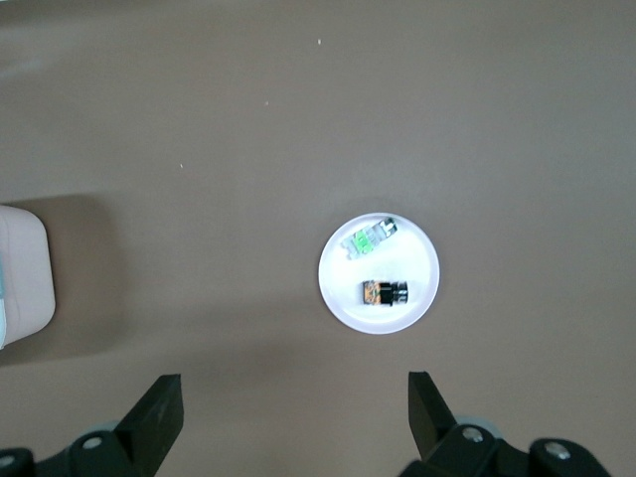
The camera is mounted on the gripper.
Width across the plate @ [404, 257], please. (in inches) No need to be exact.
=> 7
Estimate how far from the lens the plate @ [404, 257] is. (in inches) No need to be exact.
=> 24
